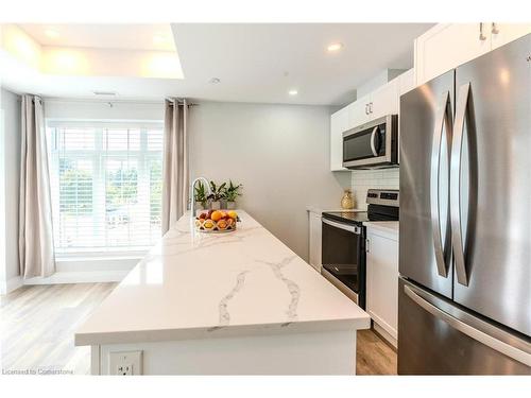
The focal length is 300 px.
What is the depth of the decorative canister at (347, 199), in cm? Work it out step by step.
Endpoints: (348, 189), (348, 209)
Real size: about 25.8 cm
Size in pixels = 209 - 189 = 20 px
Depth = focal length * real size / size in pixels = 300 * 25.8 / 20 = 387.0 cm
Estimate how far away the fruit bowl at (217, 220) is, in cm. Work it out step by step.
Endpoints: (195, 221), (240, 220)
Real size: about 31.5 cm
Size in pixels = sqrt((240 - 195)^2 + (221 - 220)^2) = 45 px
Depth = focal length * real size / size in pixels = 300 * 31.5 / 45 = 210.0 cm
